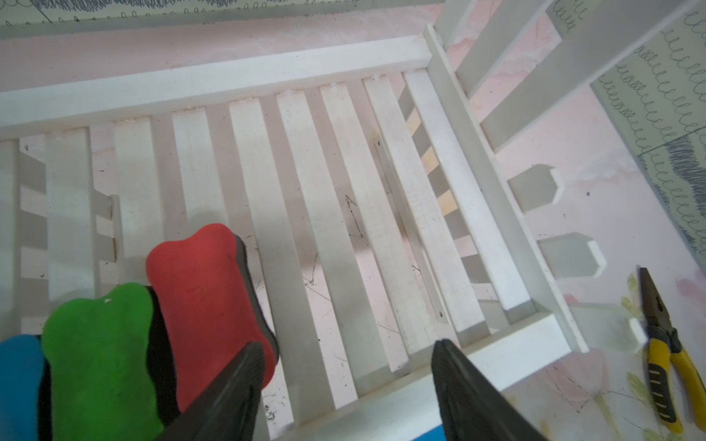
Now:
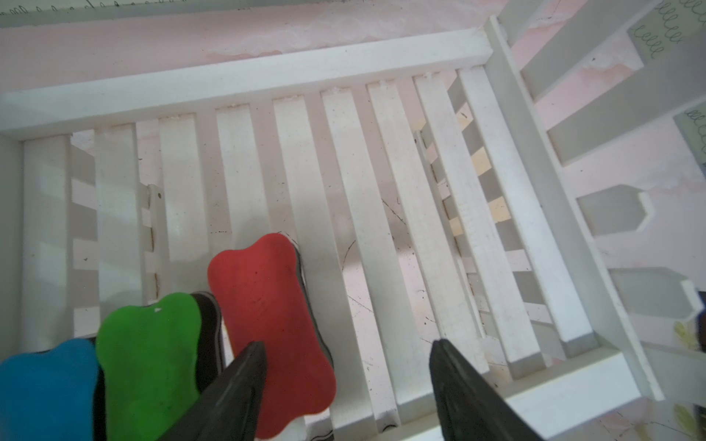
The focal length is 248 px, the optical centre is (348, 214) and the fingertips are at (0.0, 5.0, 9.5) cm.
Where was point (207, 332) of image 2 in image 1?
[159, 320]
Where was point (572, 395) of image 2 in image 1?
[512, 355]
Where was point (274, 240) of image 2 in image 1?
[214, 230]
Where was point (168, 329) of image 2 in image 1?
[118, 319]
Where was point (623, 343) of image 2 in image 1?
[553, 305]
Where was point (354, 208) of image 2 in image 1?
[308, 199]
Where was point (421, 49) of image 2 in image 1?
[368, 55]
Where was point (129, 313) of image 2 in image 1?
[78, 306]
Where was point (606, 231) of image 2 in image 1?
[532, 206]
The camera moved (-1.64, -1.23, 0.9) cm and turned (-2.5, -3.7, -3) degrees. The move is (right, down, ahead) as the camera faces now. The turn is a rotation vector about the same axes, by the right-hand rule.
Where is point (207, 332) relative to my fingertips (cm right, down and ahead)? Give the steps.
Same point in image 1: (159, 320)
Lens distortion: small
Corrected for the turn = (159, 320) rotated by (2.5, 3.7, 3) degrees = (181, 294)
Parallax in y = 294 - 332 = -38 px
Pixels from centre = 294 - 214 = 80 px
Depth = (focal length · move down - pixels from centre · move ahead) / parallax = (248 · (-1.23) - 80 · 0.9) / (-38) = (-305.04 - 72) / (-38) = -377.04 / (-38) = 9.9 cm
Right of the camera ≈ -5.6 cm
Down from the camera ≈ 4.4 cm
From the fingertips = (right, down, depth) - fingertips = (-5.6, 4.4, 9.9) - (0.0, 5.0, 9.5) = (-5.6, -0.6, 0.4) cm
If I closed now, would that point be between the fingertips? no
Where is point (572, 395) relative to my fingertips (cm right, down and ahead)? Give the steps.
Same point in image 1: (512, 355)
Lens distortion: small
Corrected for the turn = (512, 355) rotated by (2.5, 3.7, 3) degrees = (524, 356)
Parallax in x = 524 - 572 = -48 px
Pixels from centre = 524 - 348 = 176 px
Depth = (focal length · move right - pixels from centre · move ahead) / parallax = (248 · (-1.64) - 176 · 0.9) / (-48) = (-406.72 - 158.4) / (-48) = -565.12 / (-48) = 11.8 cm
Right of the camera ≈ 10.7 cm
Down from the camera ≈ 8.1 cm
From the fingertips = (right, down, depth) - fingertips = (10.7, 8.1, 11.8) - (0.0, 5.0, 9.5) = (10.7, 3.1, 2.3) cm
If I closed now, would that point be between the fingertips? no
